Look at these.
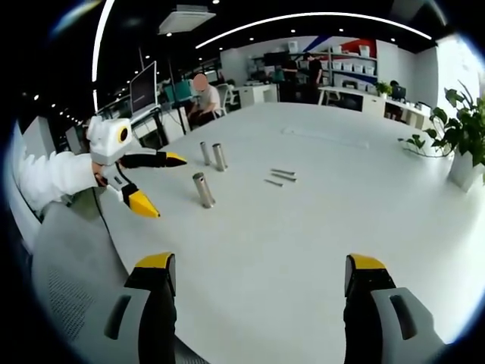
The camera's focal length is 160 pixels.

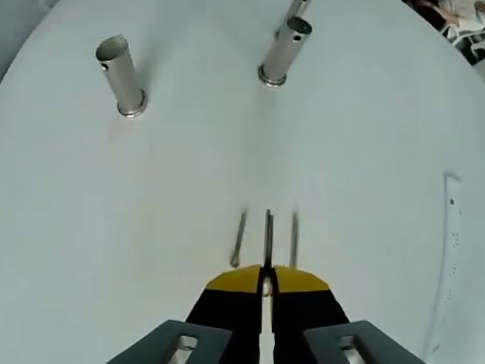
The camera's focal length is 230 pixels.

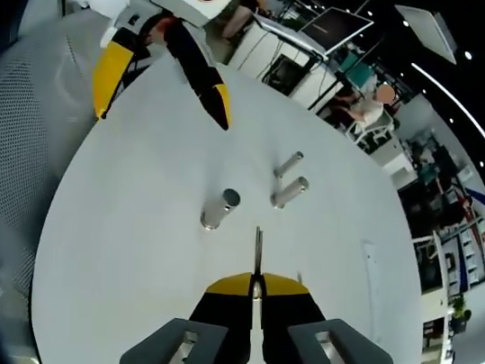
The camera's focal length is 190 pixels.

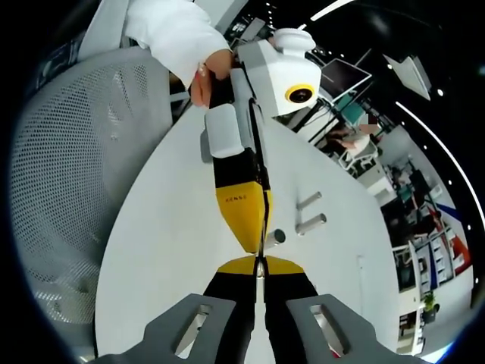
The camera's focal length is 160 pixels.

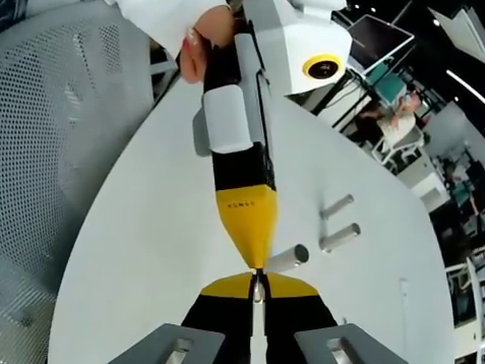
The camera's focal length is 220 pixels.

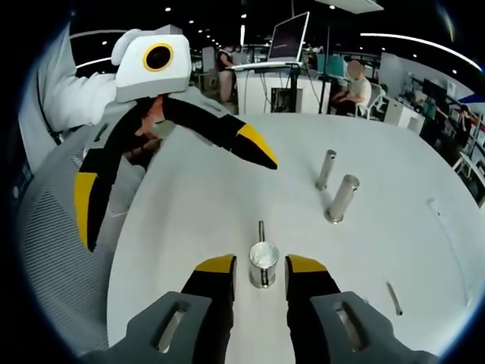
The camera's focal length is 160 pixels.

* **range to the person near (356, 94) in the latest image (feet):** 5.1
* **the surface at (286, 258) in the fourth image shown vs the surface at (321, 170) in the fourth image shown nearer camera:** surface at (286, 258) in the fourth image shown
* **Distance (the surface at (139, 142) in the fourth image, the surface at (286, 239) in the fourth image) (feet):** 1.0
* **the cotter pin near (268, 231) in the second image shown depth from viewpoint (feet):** 0.5
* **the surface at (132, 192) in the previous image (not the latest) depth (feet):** 0.7
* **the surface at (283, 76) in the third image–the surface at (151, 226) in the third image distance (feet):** 9.0
